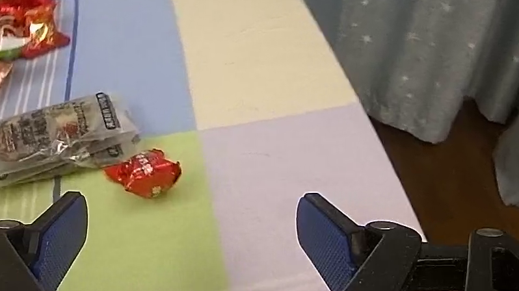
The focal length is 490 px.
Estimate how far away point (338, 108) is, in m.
0.275
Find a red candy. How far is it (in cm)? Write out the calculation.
Position in the image: (147, 174)
Endpoints: (122, 186), (175, 162)
Size in pixels = √((175 − 122)² + (186 − 162)²) = 58 px
Physical size ≈ 2.8 cm
Distance = focal length × physical size ÷ size in pixels = 490 × 2.8 ÷ 58 = 23.7 cm
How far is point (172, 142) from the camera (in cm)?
26.1
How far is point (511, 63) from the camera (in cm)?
112.3
